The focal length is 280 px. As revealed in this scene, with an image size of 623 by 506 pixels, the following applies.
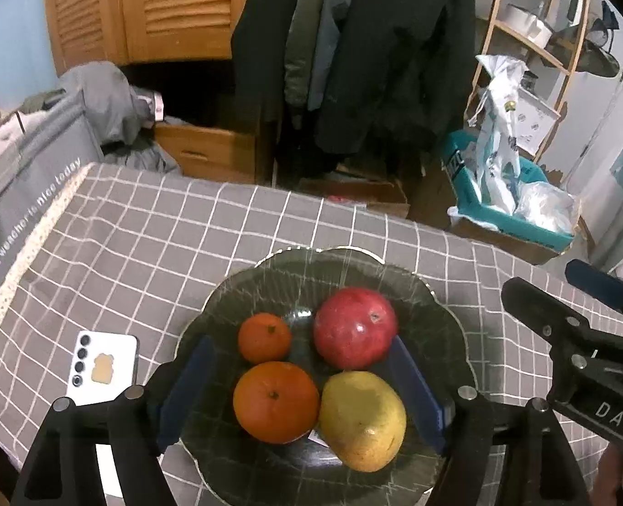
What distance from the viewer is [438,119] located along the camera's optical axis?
0.482m

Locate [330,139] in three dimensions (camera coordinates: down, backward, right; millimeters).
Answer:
(-207, -483, 35)

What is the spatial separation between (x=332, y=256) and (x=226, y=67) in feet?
2.482

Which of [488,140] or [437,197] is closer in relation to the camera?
[488,140]

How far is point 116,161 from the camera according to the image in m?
0.554

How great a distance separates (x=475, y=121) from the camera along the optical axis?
406 mm

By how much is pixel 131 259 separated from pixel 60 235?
12.5 centimetres

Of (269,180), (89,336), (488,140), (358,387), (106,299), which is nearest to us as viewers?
(358,387)

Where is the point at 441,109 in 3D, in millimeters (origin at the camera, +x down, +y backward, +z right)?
(-288, -464, 262)

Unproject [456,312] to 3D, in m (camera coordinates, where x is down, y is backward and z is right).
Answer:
(0.064, -0.272, 0.159)

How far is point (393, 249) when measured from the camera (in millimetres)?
308

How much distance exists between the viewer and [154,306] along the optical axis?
25.1 cm

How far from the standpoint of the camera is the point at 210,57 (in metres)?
0.494

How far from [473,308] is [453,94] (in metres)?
0.414

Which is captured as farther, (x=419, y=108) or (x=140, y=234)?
(x=419, y=108)

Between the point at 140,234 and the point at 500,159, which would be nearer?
the point at 140,234

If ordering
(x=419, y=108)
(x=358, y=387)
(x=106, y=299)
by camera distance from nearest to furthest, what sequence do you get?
(x=358, y=387), (x=106, y=299), (x=419, y=108)

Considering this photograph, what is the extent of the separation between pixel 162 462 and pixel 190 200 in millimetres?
283

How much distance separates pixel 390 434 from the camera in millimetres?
149

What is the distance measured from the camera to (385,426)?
151 millimetres

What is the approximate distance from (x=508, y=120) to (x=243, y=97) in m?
0.511

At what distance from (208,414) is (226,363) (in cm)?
5.0

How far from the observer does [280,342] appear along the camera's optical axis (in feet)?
0.714
